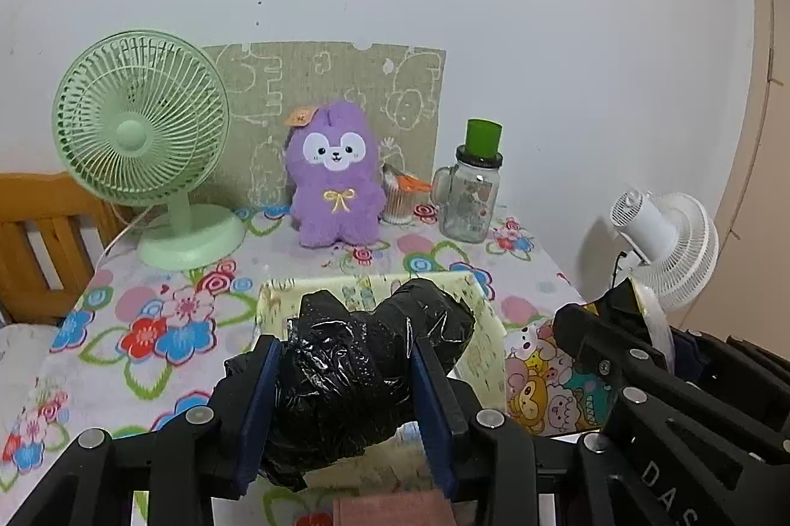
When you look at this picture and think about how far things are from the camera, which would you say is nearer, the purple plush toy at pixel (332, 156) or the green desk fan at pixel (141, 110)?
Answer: the green desk fan
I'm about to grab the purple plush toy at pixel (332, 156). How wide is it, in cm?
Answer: about 12.2 cm
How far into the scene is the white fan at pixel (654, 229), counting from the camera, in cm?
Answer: about 55.3 cm
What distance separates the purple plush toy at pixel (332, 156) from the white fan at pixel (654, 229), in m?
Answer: about 0.655 m
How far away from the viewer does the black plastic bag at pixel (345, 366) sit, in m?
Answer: about 0.105 m
